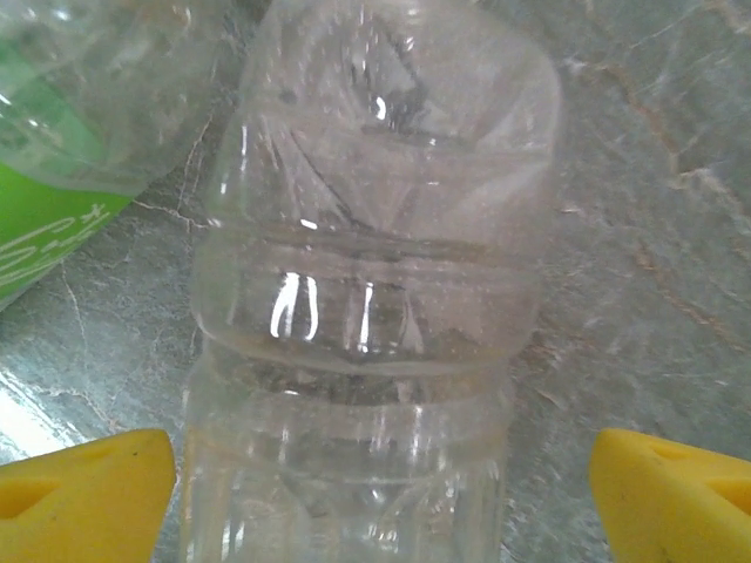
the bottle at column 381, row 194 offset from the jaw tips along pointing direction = 4.6 cm
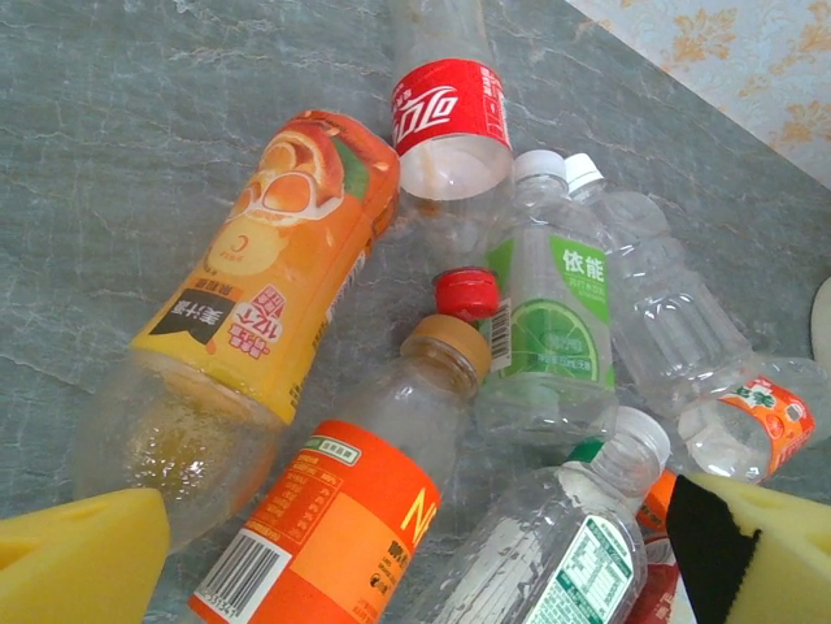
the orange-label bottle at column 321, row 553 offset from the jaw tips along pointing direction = 4.2 cm
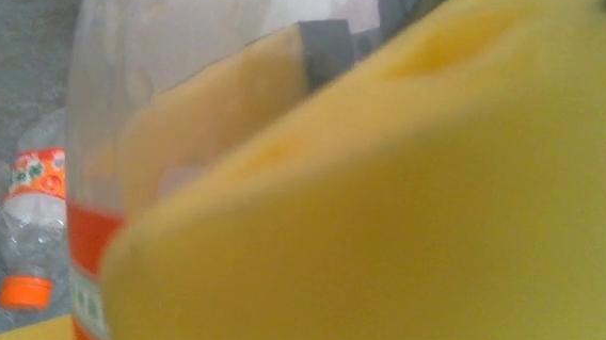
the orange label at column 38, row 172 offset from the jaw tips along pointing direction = 19.7 cm
